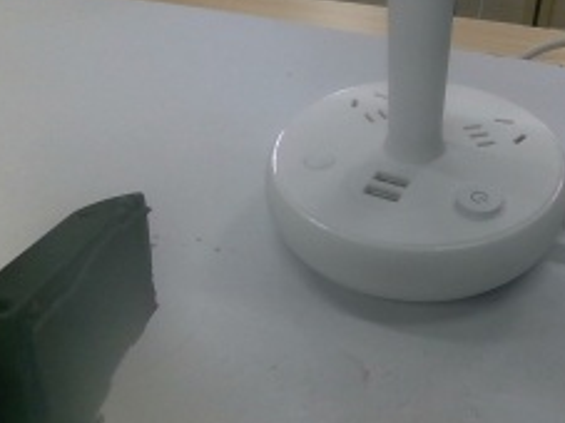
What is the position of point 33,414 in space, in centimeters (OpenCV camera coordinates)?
(-2.9, 2.4, 6.8)

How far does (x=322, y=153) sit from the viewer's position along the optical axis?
0.211 metres

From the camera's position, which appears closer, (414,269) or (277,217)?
(414,269)

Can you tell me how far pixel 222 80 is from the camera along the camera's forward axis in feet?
1.077

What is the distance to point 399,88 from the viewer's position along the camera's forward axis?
0.184 metres

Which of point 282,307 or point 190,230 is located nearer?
point 282,307

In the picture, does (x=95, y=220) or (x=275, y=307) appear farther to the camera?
(x=275, y=307)

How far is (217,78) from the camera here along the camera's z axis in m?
0.331

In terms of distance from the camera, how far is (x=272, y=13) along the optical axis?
453 millimetres

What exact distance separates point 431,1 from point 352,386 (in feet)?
0.399

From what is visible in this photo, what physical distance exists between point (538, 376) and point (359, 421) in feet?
0.186

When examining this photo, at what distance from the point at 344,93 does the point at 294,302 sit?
0.103 m

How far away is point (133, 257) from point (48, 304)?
0.073ft

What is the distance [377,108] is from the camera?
231mm

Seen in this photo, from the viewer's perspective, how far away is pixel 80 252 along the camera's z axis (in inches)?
3.10

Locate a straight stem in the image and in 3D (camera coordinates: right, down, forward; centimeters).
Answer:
(421,8), at (4.4, -6.3, 16.3)

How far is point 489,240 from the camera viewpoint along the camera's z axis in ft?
0.547

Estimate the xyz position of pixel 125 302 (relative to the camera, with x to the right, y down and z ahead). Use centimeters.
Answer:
(-2.4, 1.4, 8.9)
